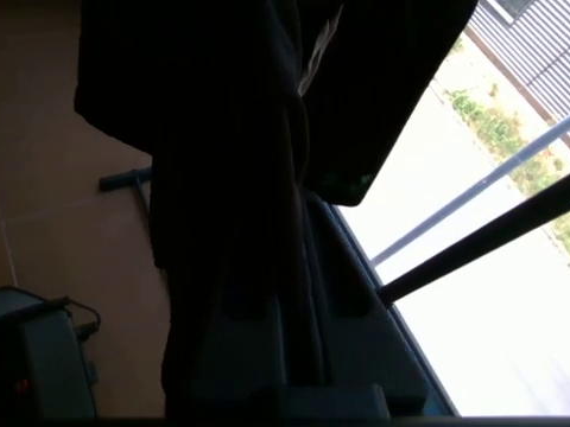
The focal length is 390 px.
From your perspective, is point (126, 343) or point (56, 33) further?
point (56, 33)

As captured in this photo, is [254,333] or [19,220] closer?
[254,333]

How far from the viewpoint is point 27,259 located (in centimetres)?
111.2

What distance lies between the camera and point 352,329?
86mm

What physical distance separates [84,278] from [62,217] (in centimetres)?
22.8

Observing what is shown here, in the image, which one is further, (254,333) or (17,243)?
(17,243)

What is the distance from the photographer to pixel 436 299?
1.332 meters

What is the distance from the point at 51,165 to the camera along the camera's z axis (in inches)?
49.98

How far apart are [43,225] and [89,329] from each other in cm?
47.7

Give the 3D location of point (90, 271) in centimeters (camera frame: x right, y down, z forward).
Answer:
(-61.2, 18.3, 114.9)

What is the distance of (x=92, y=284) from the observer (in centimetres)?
113.3

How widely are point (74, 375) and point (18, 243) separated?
1.850 feet

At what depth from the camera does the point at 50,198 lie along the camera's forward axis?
47.88 inches

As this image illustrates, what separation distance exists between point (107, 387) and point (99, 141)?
33.31 inches

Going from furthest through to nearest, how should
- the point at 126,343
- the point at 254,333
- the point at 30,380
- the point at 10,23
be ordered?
the point at 10,23, the point at 126,343, the point at 30,380, the point at 254,333

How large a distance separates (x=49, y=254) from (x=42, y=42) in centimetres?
96.2

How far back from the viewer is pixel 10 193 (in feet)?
3.889

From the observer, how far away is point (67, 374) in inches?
31.11

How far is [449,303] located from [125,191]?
1.164 m

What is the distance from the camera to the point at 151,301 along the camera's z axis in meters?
1.158

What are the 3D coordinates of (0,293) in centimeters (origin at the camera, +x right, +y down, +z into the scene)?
(-66.1, 18.7, 82.4)

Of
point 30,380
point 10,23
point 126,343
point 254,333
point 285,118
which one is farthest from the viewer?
point 10,23

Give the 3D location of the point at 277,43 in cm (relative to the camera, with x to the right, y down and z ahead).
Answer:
(-0.3, -5.8, 13.1)
